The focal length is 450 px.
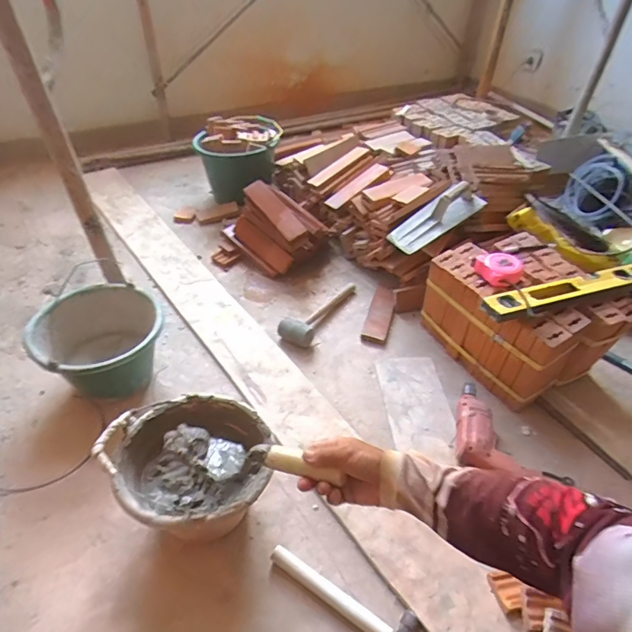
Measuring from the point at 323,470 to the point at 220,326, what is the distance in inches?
27.56

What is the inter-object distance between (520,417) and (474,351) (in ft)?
0.60

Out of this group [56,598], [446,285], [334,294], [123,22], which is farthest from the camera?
[123,22]

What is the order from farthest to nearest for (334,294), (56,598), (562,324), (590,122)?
(590,122) > (334,294) > (562,324) > (56,598)

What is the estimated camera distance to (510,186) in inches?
55.28

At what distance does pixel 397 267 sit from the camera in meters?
1.33

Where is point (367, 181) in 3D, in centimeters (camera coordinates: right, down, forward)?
(16.9, -44.5, 149.7)

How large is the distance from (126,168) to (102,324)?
1100 mm

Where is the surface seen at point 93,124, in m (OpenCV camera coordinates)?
(-0.899, -0.775, 1.832)

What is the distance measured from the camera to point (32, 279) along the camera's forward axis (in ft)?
4.33

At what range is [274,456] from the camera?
605mm

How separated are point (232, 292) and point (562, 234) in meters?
0.97

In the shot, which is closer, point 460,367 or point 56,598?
point 56,598

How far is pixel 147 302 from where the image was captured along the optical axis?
1.09 meters

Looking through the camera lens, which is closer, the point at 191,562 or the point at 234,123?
the point at 191,562

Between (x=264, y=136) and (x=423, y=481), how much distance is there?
1.36 metres

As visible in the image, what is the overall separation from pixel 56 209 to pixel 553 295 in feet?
5.13

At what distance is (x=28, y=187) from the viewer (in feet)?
5.44

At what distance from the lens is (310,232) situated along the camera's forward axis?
1.35 meters

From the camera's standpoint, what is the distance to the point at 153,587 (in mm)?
749

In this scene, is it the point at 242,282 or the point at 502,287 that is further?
the point at 242,282

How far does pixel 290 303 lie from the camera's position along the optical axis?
1.29 meters

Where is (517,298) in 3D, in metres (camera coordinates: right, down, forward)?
(0.418, -0.037, 0.941)
